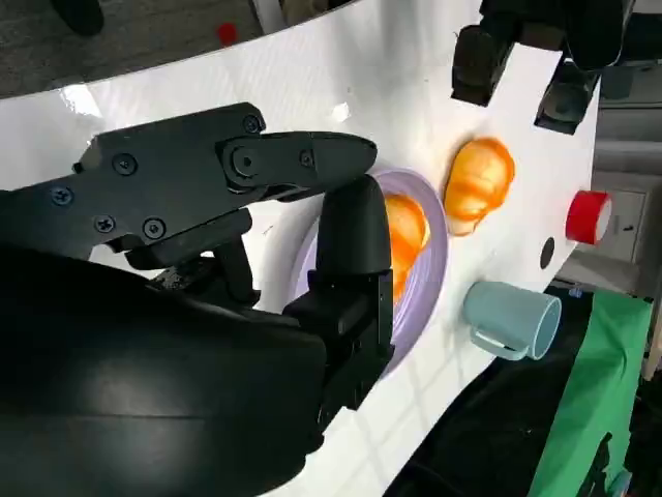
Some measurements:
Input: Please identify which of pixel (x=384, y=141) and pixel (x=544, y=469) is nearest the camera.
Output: pixel (x=384, y=141)
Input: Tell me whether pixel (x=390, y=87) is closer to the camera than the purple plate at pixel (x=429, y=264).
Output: yes
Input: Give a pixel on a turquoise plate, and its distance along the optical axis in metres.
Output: can't see any turquoise plate
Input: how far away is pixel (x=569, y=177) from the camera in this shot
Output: around 0.690 meters
